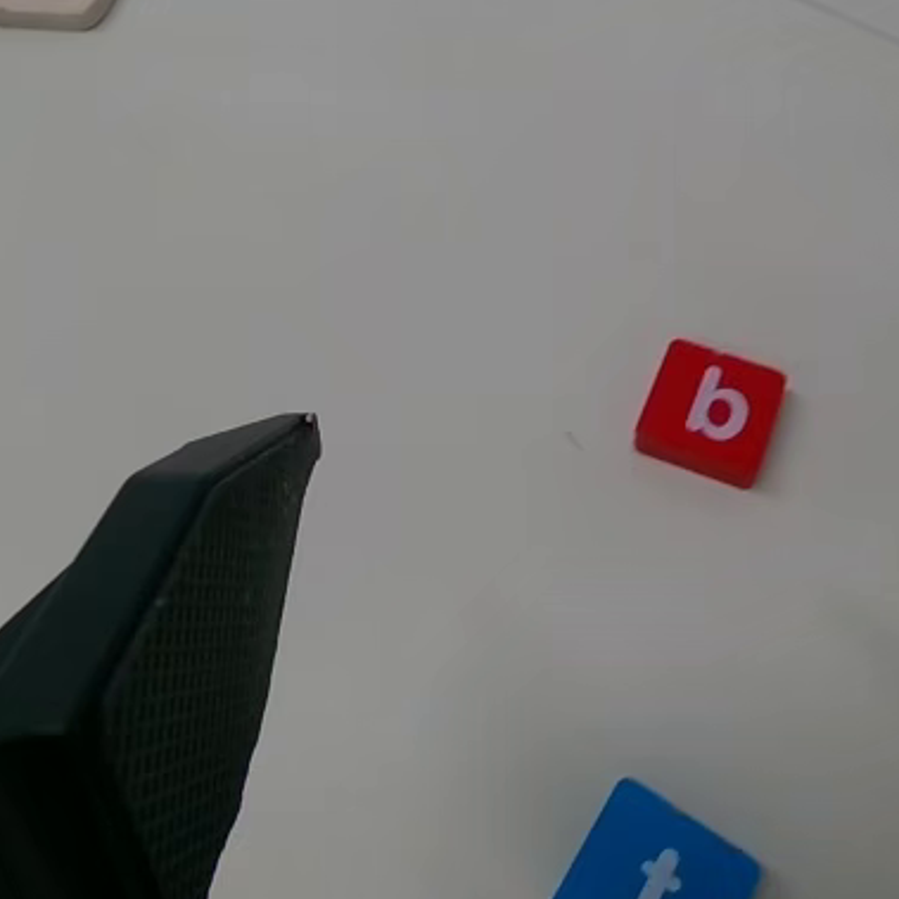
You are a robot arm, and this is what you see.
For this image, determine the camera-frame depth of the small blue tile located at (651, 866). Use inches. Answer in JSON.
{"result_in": 5.9}
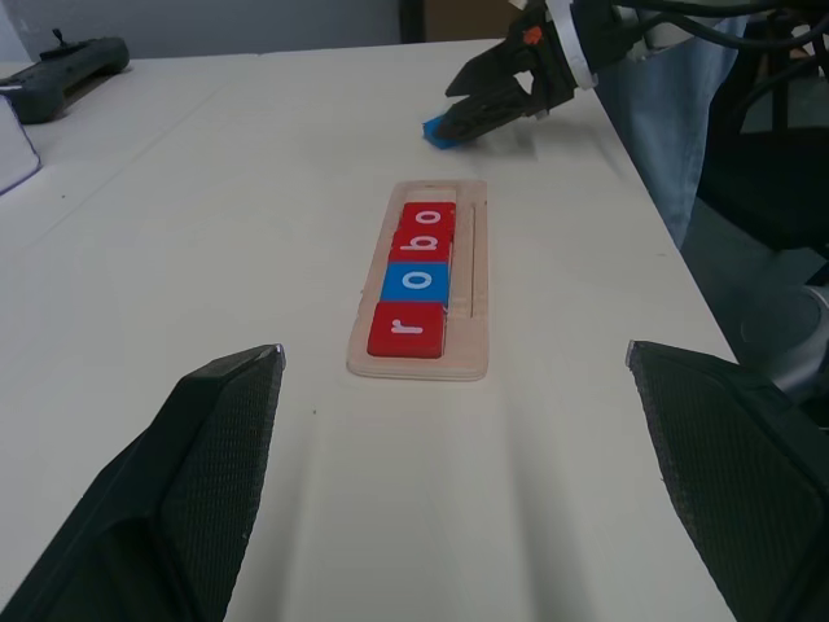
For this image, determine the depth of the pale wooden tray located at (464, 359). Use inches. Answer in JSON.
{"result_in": 7.7}
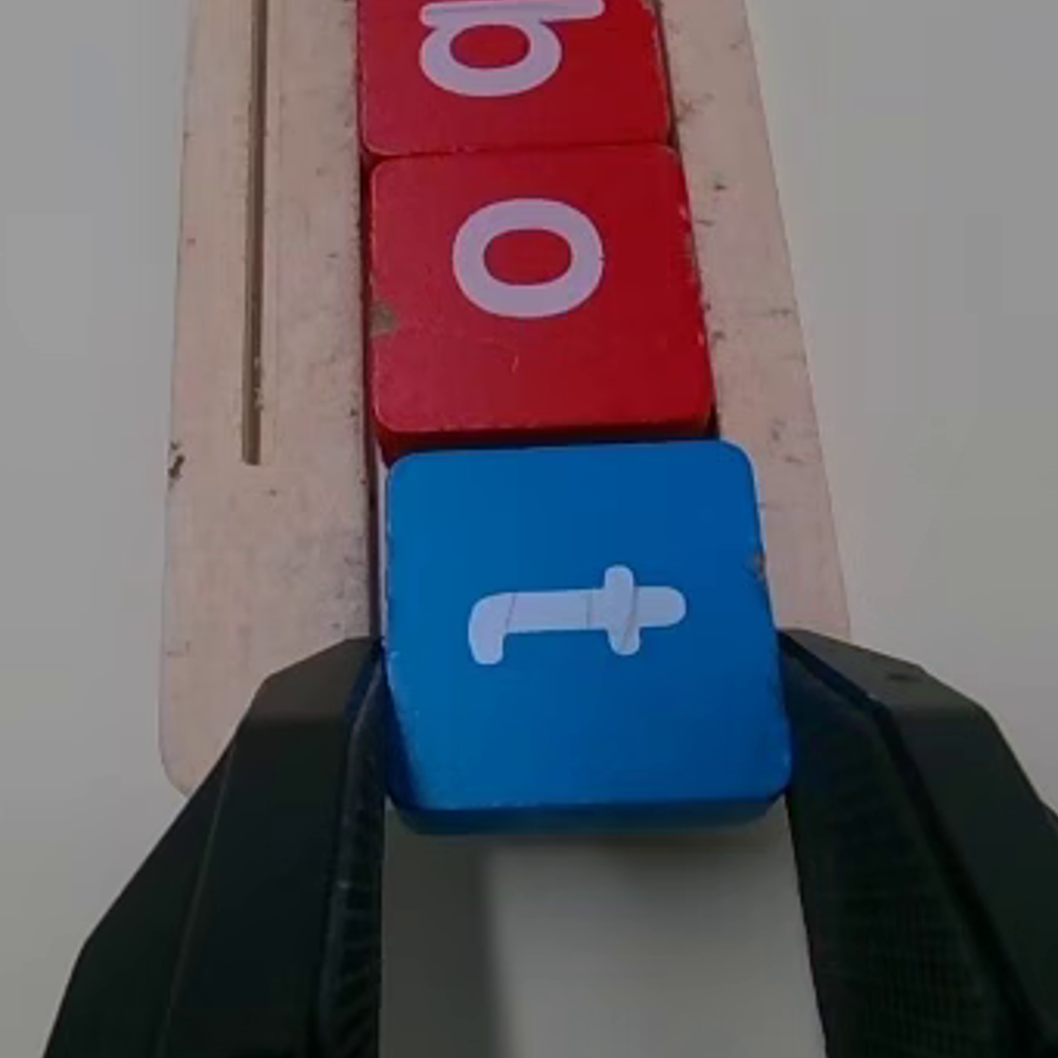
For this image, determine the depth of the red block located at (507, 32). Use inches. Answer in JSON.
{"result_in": 4.8}
